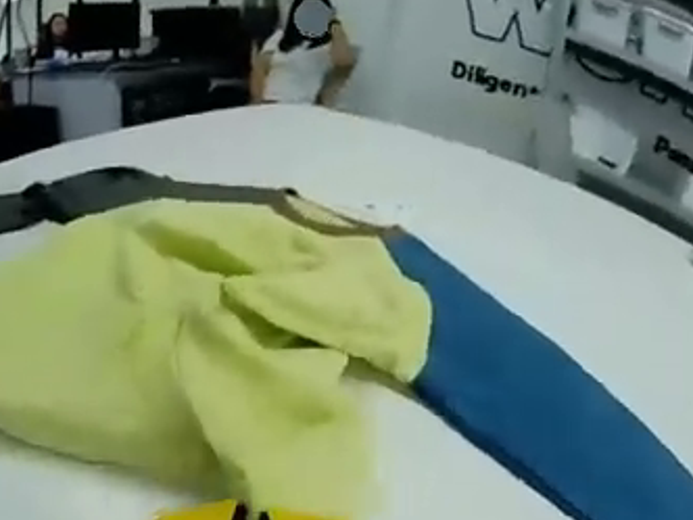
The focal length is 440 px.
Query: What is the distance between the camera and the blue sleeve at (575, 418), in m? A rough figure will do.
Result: Around 0.24 m.
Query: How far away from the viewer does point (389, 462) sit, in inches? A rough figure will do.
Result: Around 7 in.
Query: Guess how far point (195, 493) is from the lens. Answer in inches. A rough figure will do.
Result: Around 6 in.
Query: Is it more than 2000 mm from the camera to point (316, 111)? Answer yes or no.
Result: No.
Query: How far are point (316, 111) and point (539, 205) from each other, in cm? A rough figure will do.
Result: Around 60 cm.
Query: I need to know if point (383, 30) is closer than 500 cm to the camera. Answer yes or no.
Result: Yes.
